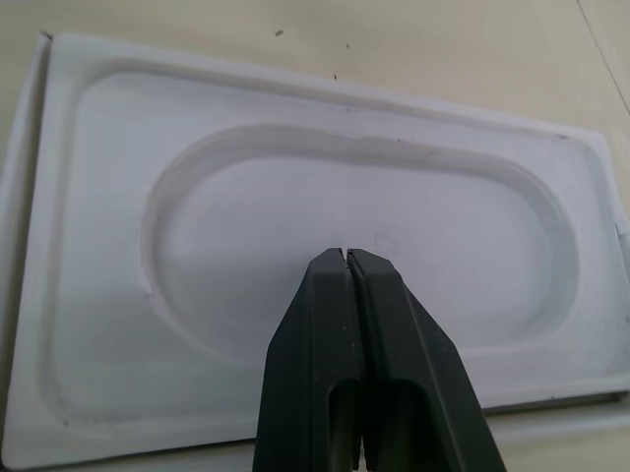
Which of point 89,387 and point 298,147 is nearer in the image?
point 89,387

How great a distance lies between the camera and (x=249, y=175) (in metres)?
0.11

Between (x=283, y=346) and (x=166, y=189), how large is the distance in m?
0.05

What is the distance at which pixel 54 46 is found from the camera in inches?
3.66

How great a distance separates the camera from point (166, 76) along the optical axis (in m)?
0.10

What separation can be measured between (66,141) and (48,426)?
6.1 centimetres

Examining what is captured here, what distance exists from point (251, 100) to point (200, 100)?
0.01 metres

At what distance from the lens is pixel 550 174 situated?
138 mm

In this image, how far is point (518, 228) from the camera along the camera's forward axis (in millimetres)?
133

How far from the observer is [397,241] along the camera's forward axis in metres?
0.12

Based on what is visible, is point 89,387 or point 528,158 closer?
point 89,387

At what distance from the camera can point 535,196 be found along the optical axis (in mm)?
136

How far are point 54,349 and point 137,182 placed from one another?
0.04 metres

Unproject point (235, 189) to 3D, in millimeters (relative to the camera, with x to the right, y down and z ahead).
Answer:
(-20, -12, 104)

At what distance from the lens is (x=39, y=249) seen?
0.265ft

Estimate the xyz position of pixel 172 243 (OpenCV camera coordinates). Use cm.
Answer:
(-3.3, 0.2, 9.5)

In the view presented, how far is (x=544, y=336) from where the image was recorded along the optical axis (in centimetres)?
11.9

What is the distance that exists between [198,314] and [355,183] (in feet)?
0.19

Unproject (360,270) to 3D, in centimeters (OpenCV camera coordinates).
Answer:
(1.0, 0.7, 7.9)

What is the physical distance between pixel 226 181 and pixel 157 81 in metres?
0.03

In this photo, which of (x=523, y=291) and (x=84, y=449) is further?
(x=523, y=291)
